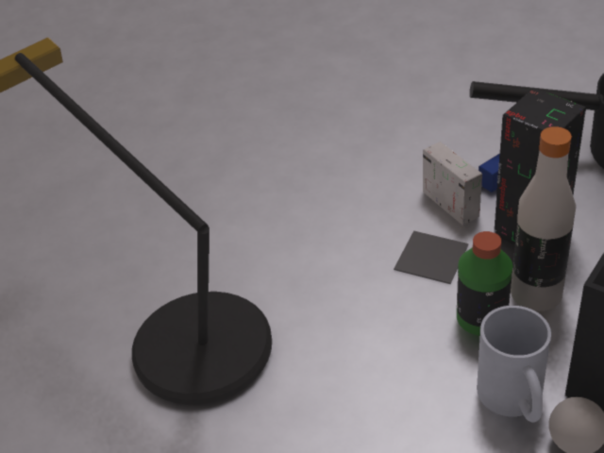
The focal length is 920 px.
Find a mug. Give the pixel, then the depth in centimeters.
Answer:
[513, 373], 91.7 centimeters

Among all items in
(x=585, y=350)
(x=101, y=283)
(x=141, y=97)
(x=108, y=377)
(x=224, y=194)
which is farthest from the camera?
(x=141, y=97)

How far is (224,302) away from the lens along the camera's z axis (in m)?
1.097

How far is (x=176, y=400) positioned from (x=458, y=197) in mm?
434

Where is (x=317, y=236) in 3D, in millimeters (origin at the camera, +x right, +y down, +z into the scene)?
(20, 13, 1194)

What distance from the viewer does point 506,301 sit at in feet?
3.359

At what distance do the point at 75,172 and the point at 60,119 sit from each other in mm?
145

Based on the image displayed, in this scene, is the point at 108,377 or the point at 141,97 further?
the point at 141,97

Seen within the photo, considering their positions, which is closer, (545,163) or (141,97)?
(545,163)

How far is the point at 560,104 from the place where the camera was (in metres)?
1.046

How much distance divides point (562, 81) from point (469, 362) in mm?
571

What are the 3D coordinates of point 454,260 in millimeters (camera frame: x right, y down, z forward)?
(188, 41, 1137)

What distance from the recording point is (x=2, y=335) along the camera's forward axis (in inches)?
43.82

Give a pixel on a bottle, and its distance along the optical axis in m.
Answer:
[545, 226], 0.980 m

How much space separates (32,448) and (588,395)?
590mm

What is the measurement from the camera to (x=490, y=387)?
0.950m

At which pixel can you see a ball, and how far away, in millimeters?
[577, 426], 890 millimeters

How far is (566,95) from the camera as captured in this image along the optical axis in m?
1.203

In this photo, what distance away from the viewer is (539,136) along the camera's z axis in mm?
1022

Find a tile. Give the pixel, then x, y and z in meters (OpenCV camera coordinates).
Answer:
(431,257), at (0.161, 0.038, 1.144)

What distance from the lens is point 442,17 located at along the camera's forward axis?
156.9cm
